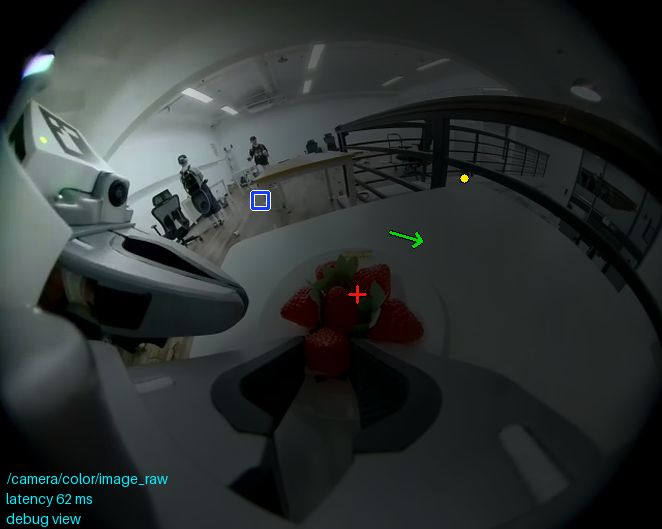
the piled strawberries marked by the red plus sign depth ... 0.11 m
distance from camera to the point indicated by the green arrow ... 0.18 m
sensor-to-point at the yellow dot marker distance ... 2.18 m
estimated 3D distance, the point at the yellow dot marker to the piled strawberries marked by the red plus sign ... 3.64 m
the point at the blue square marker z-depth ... 3.44 m
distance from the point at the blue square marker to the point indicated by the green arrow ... 3.99 m
